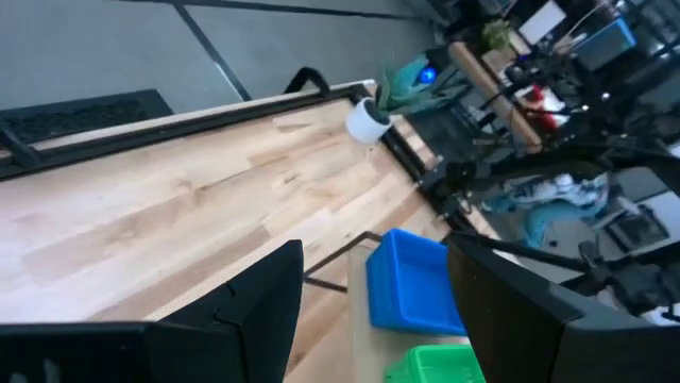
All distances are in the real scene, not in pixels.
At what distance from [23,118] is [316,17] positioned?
2642 mm

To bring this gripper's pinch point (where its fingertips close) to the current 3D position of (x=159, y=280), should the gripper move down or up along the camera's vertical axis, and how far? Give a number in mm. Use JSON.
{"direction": "down", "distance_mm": 92}

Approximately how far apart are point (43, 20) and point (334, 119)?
146.4 centimetres

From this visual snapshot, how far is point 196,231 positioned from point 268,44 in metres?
2.118

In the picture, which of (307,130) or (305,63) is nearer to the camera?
(307,130)

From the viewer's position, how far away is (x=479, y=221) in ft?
3.329

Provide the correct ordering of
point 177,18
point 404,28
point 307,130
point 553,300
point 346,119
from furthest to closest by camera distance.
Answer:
point 404,28 > point 177,18 > point 346,119 > point 307,130 > point 553,300

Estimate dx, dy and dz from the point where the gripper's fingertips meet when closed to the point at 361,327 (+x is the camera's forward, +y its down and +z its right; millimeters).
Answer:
(305, 140, 12)

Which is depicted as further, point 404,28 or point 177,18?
point 404,28

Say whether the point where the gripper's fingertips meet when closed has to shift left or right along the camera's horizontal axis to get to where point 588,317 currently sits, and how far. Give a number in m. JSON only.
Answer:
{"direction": "right", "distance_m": 0.032}

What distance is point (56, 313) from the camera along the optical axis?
0.369 m

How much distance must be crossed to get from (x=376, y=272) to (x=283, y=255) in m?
0.367

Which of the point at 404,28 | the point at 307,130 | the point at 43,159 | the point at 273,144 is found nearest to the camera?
the point at 43,159

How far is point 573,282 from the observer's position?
802 millimetres

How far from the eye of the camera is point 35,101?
4.085 ft

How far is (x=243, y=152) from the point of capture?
63.8 cm

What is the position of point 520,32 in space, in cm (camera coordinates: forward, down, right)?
(256.5, -122.0, 132.8)

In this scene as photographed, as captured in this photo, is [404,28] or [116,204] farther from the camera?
[404,28]

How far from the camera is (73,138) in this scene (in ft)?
1.503

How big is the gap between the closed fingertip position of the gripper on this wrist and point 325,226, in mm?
557

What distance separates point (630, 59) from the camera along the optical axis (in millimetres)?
2923

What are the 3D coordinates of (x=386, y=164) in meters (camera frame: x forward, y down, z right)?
(0.897, -0.079, 0.111)

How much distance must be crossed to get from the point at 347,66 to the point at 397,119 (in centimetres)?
194.2

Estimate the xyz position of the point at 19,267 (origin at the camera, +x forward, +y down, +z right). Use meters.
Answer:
(0.371, 0.079, -0.352)

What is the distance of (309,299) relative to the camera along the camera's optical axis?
1.843 ft

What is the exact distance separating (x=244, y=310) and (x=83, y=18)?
207.1 cm

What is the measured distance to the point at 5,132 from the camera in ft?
1.305
